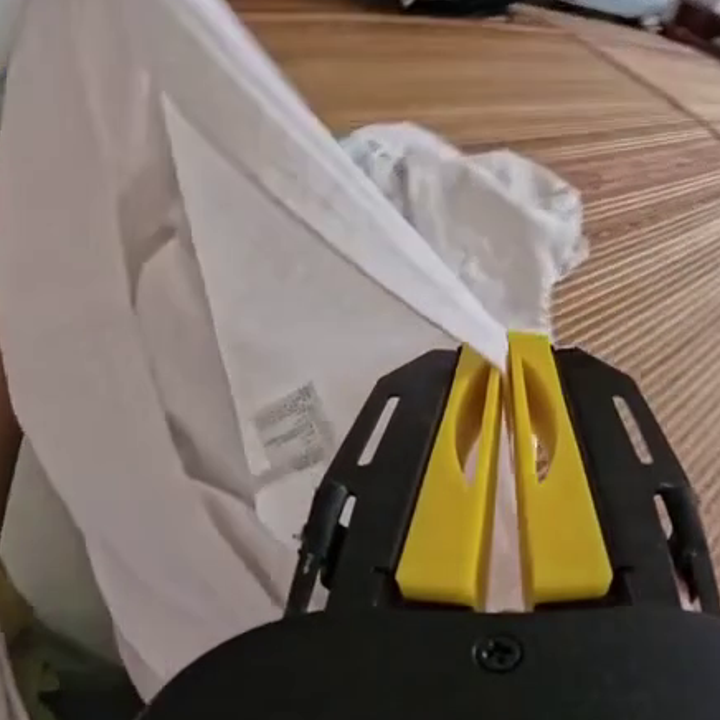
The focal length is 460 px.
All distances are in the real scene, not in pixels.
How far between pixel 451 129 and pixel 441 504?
644 mm

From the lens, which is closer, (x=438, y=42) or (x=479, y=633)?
(x=479, y=633)

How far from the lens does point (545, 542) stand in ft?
0.21

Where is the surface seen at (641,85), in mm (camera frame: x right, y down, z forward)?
(670, -684, 869)

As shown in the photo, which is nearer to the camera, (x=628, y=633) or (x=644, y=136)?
(x=628, y=633)

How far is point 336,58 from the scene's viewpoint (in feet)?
2.30

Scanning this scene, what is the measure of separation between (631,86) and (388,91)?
66.4 cm

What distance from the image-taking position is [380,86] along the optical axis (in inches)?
25.98

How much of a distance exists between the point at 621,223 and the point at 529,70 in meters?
0.50

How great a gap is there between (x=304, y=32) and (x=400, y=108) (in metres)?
0.33

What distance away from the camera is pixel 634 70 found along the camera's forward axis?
3.054ft

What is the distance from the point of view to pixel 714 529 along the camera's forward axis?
30.0cm

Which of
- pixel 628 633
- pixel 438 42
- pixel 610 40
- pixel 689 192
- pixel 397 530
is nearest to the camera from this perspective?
pixel 628 633

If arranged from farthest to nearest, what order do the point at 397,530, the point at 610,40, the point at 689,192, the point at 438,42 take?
1. the point at 610,40
2. the point at 438,42
3. the point at 689,192
4. the point at 397,530

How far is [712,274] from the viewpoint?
0.48m

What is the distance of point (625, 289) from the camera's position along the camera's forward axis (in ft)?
1.48

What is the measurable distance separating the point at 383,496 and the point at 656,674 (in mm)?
49

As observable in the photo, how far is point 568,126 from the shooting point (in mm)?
665

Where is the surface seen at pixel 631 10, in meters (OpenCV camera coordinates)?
(1.175, -1.635, 1.498)

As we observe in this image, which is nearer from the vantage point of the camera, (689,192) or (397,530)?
(397,530)

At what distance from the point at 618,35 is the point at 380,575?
6.089 ft

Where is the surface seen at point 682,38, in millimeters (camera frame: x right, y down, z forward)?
(1495, -1572, 1518)

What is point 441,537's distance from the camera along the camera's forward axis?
0.07 metres
